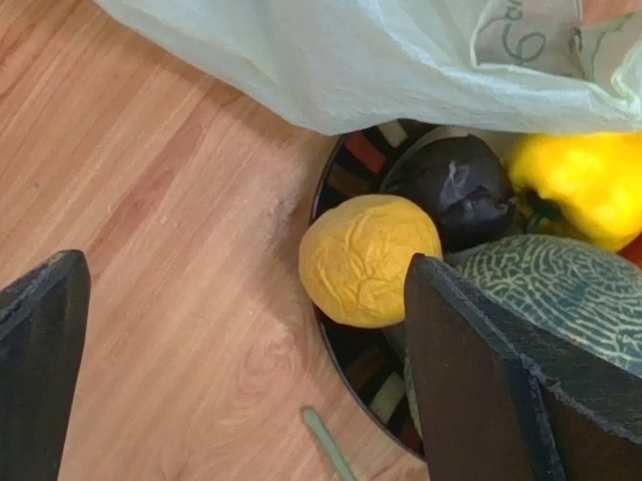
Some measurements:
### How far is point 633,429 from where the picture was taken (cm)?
roughly 7.8 centimeters

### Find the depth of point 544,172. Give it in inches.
roughly 14.3 inches

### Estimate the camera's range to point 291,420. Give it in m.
roughly 0.392 meters

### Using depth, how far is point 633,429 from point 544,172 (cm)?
roughly 29.9 centimeters

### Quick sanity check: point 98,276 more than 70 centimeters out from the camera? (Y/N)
N

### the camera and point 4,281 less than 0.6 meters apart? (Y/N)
Y

